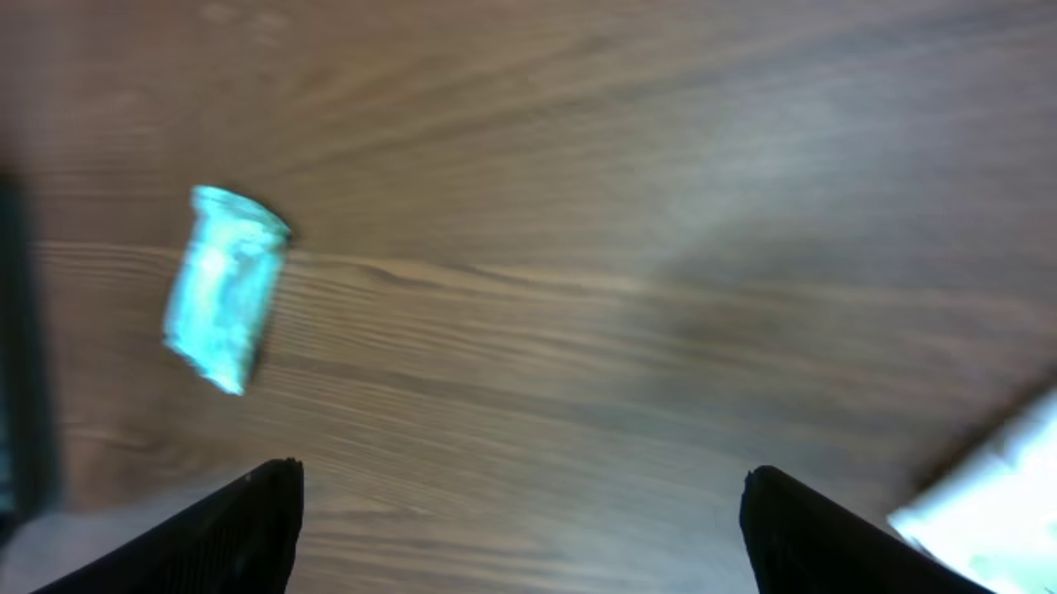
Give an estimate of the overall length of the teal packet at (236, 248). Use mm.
126 mm
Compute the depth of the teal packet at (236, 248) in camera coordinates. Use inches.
13.7 in
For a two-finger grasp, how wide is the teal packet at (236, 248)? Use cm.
6.2 cm
